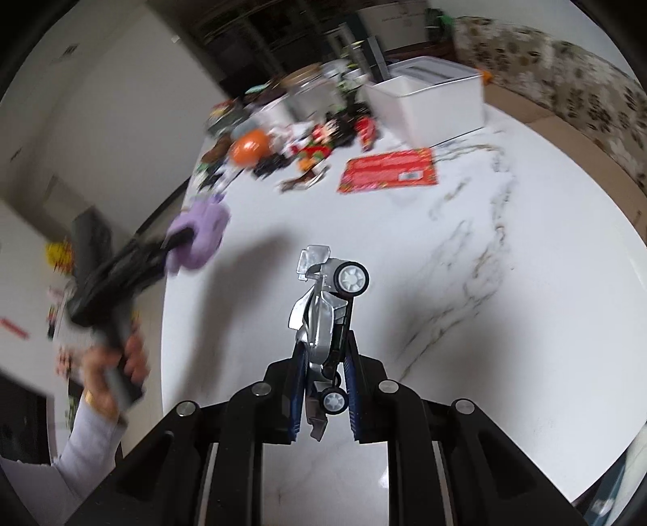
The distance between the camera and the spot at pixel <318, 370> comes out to 105 mm.
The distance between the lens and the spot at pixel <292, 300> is 309 mm.
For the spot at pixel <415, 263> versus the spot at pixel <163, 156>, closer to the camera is the spot at pixel <415, 263>.
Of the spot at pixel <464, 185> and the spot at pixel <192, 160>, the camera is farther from the spot at pixel <192, 160>.
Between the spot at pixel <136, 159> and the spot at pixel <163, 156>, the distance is 395 mm.
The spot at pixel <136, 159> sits 2216 mm from the camera.
